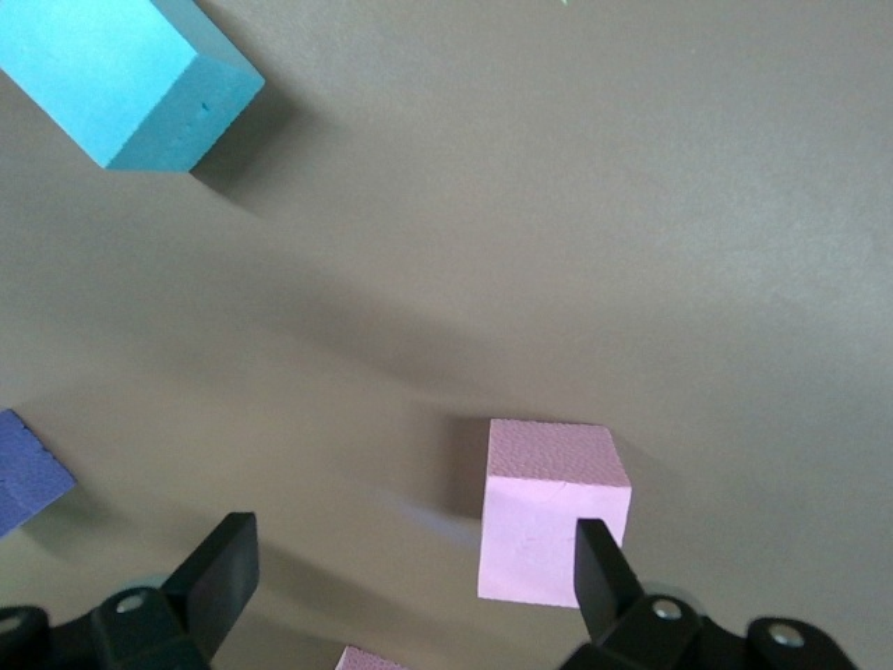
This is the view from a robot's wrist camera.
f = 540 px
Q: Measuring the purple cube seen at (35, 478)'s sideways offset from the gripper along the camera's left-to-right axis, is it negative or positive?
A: negative
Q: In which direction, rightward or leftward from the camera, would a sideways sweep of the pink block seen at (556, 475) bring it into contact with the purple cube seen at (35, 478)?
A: leftward
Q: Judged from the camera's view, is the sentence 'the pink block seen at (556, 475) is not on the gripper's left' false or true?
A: true
